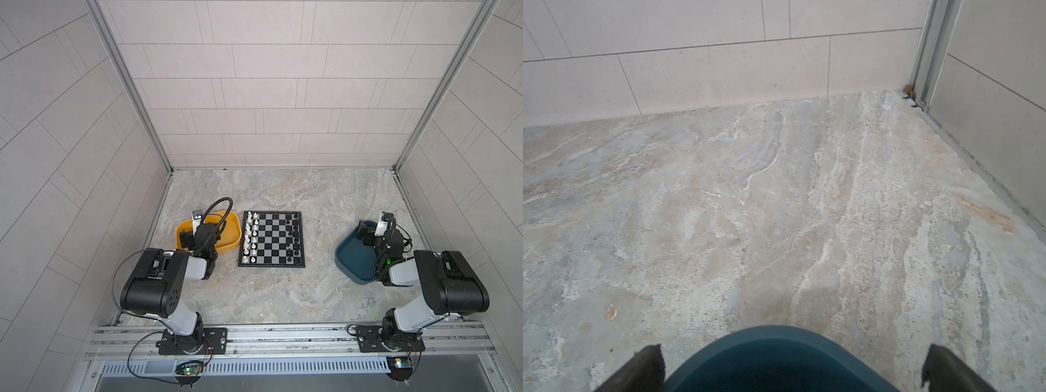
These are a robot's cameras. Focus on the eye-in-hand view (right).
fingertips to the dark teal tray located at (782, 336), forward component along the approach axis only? 14 millimeters
